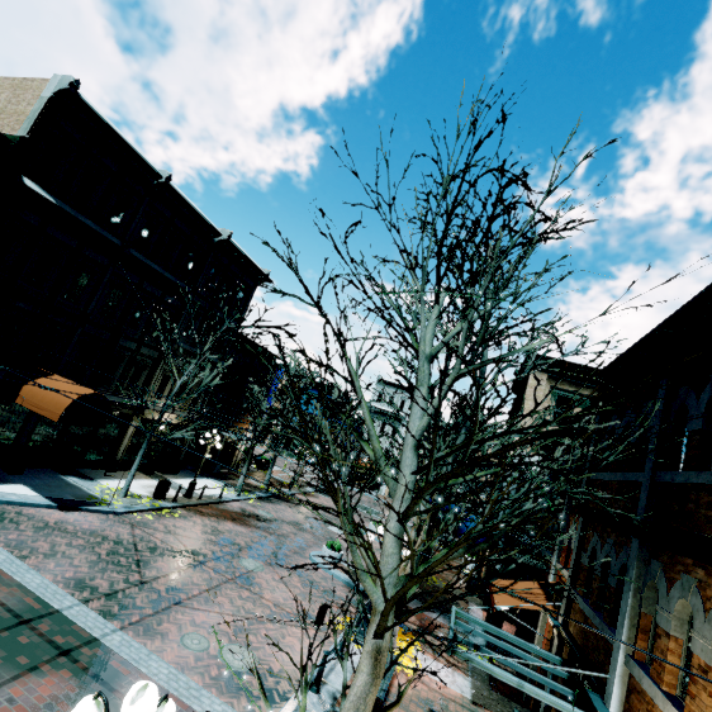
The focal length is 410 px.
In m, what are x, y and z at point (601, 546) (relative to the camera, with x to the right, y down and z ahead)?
(5.38, 4.17, 9.22)

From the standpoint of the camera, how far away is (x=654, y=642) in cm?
629

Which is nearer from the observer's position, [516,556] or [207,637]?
[207,637]

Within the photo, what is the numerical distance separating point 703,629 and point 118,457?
76.4ft

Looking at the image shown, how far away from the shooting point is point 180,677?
29.7ft

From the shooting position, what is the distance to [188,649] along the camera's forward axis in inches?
395

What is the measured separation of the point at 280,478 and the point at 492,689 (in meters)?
26.6

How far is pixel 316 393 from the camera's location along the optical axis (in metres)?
57.9

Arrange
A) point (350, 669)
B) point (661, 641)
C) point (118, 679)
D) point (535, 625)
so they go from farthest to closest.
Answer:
point (535, 625) → point (350, 669) → point (118, 679) → point (661, 641)

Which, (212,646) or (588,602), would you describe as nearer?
(588,602)

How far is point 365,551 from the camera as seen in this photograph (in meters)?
4.63

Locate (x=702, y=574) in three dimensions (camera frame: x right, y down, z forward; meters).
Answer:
(4.29, 2.70, 5.24)

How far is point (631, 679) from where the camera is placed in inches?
249

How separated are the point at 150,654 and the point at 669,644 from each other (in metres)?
10.00

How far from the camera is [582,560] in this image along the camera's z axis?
33.5 ft

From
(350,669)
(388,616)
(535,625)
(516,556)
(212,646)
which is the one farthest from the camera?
(535,625)

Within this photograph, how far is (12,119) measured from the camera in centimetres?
1434

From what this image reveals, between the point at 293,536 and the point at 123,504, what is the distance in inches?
341

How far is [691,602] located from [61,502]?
18.3 m

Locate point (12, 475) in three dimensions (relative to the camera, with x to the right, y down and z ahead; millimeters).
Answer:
(-13552, 4674, 15948)

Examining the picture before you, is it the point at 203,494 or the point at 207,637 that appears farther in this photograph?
the point at 203,494

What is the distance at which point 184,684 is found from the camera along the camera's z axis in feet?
29.1

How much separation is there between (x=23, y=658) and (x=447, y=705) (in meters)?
10.3
